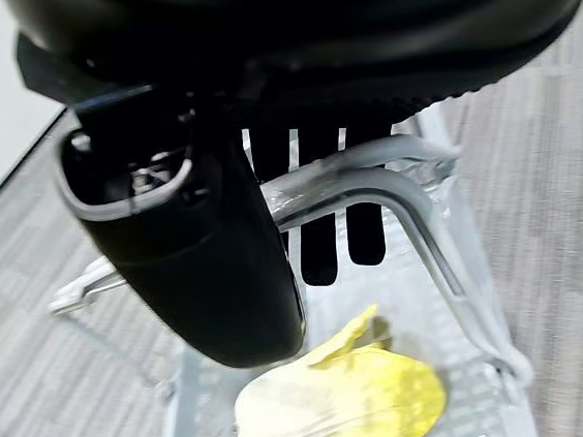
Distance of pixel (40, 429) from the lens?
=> 0.935 m
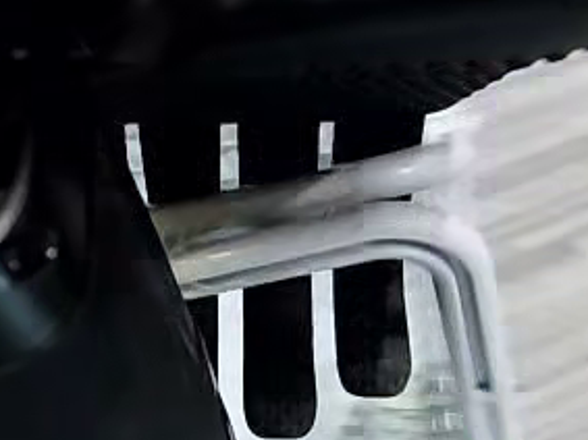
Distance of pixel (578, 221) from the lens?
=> 0.812 m
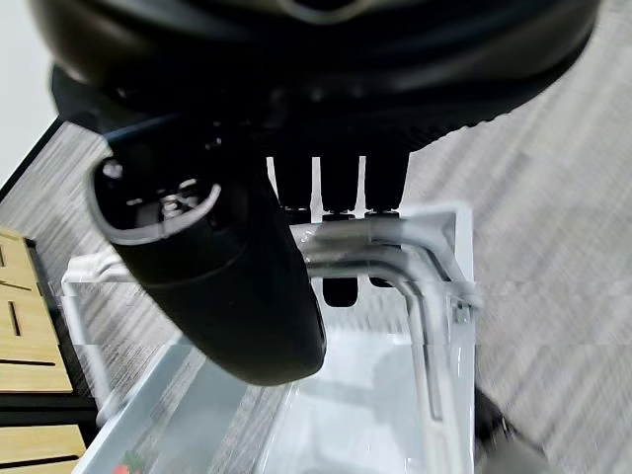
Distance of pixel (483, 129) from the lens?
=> 0.713 m
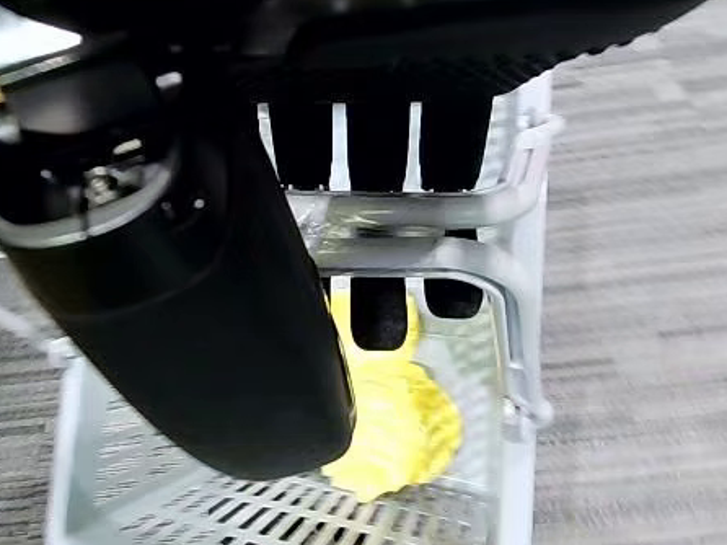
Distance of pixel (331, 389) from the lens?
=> 0.087 m
